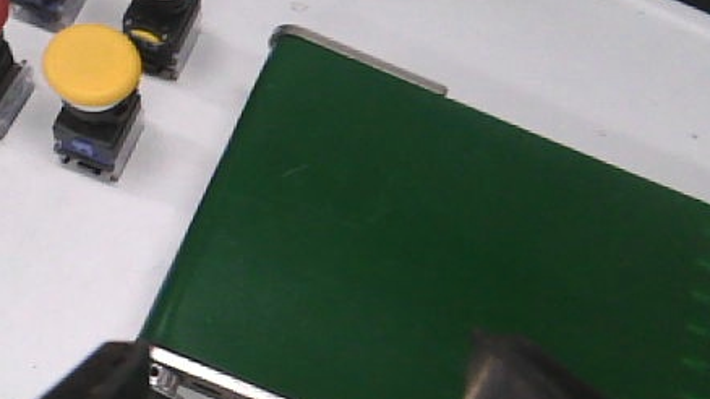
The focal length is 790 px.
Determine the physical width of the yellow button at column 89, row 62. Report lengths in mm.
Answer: 37
